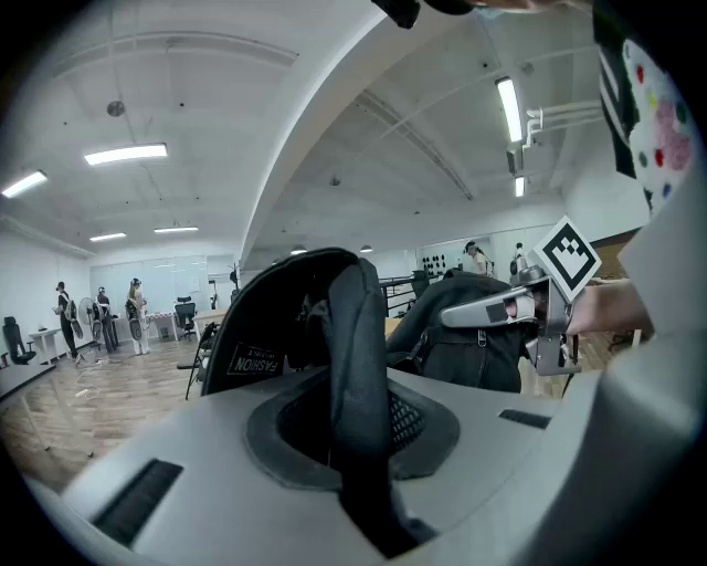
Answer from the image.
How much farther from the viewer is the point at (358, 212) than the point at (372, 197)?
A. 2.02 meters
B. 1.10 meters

B.

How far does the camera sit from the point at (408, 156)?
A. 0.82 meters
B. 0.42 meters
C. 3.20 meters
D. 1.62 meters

C.

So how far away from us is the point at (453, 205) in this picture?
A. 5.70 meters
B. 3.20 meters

A.

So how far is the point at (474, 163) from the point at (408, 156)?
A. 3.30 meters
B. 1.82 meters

B.

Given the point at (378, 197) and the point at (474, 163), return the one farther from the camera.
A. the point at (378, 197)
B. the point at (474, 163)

A.

